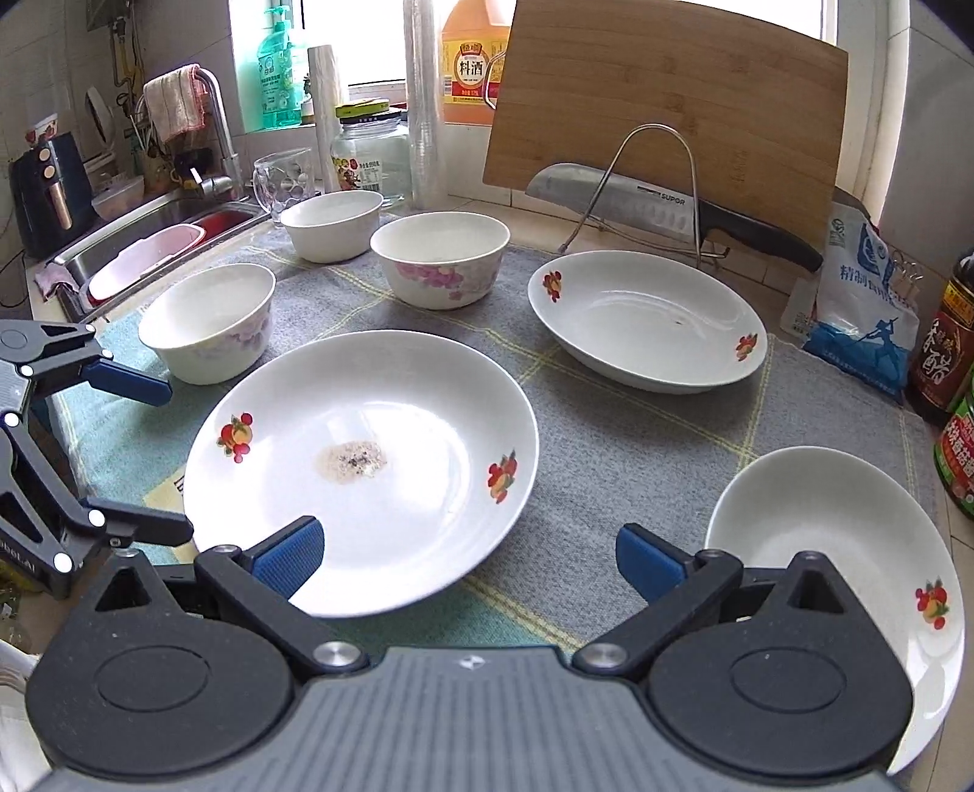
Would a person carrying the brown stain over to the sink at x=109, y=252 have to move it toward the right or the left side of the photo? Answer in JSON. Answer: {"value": "left"}
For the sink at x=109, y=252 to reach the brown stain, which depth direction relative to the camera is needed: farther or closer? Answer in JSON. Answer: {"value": "closer"}
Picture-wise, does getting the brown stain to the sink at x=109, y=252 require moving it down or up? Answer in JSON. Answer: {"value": "up"}
